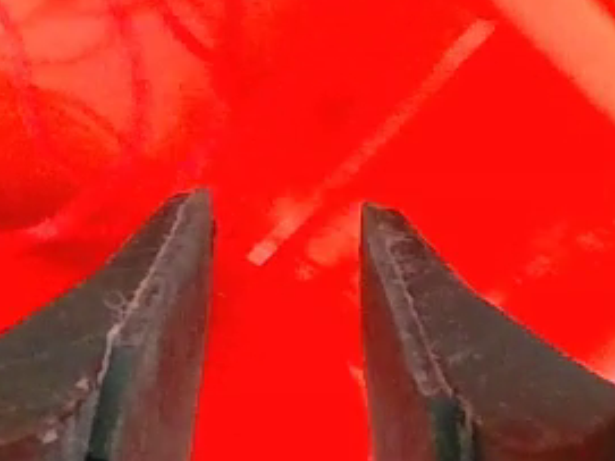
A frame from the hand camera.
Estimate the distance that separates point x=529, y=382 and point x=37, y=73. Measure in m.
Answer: about 0.135 meters
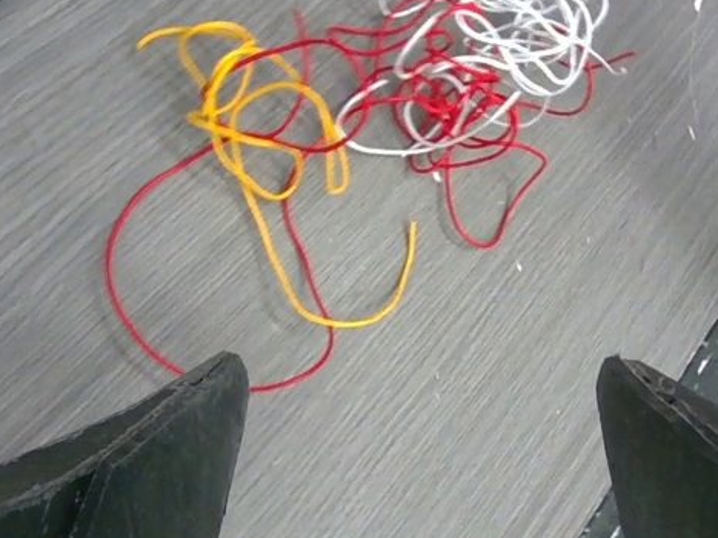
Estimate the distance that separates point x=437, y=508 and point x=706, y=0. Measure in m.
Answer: about 0.348 meters
